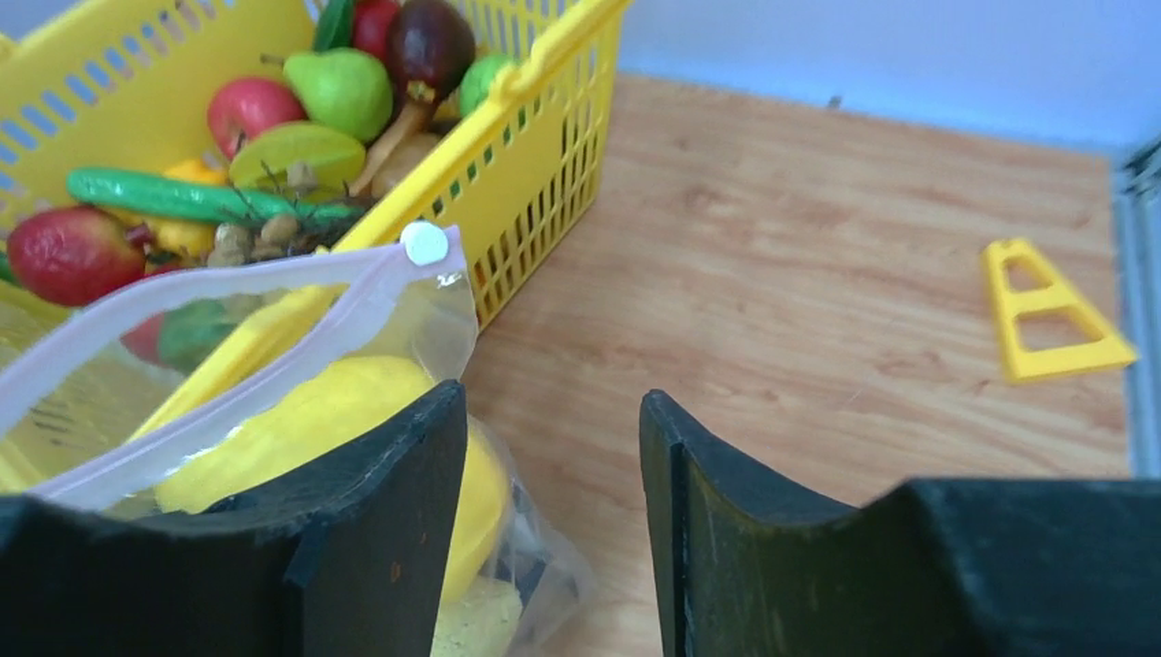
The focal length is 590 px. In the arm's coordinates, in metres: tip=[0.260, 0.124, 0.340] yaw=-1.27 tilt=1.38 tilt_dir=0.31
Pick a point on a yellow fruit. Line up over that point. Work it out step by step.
Yellow fruit: at (364, 389)
Spot straight below the gripper: (597, 561)
Error right in the picture ≈ -0.091 m
Error up in the picture ≈ 0.042 m
Picture right, in the arm's axes = (cos(yaw), sin(yaw)) = (cos(-1.27), sin(-1.27)) = (0.296, -0.955)
Picture up, in the arm's axes = (-sin(yaw), cos(yaw)) = (0.955, 0.296)
Move = error right × picture right + error up × picture up = -0.091 × (0.296, -0.955) + 0.042 × (0.955, 0.296) = (0.013, 0.099) m
Goal = tip + move = (0.260, 0.124) + (0.013, 0.099) = (0.273, 0.223) m
Length of the move = √(0.013² + 0.099²) = 0.100 m
Lined up before the move (within 0.02 m)? 0.100 ≥ 0.02, so no
